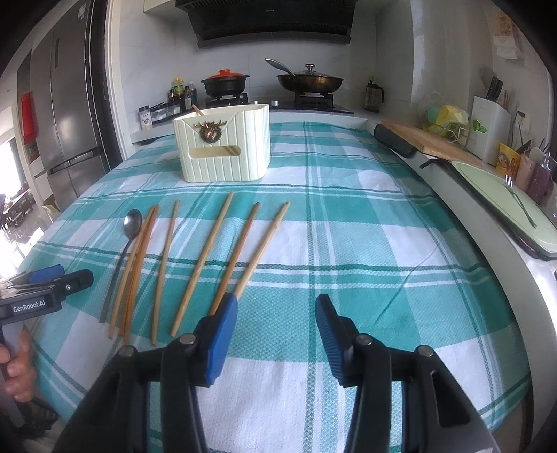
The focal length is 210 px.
The spot at pixel (249, 92) lies at roughly 109.3 centimetres from the camera.
Ranking the spot at pixel (220, 316) and the spot at pixel (357, 98) by depth, the farther comes out as the spot at pixel (357, 98).
The picture puts the spot at pixel (363, 242) at a depth of 23.6 centimetres.
In camera coordinates, the spot at pixel (177, 164) has a depth of 45.9 centimetres.
Looking through the camera, the spot at pixel (381, 327) is about 15.5 centimetres away.
The camera sees the spot at pixel (392, 230) at a depth of 25.1 centimetres.
The segment joining the spot at pixel (363, 242) and the spot at pixel (220, 316) has a length of 19.5 centimetres.
The actual distance between the spot at pixel (381, 327) and the spot at pixel (392, 230) is close to 14.4 centimetres.
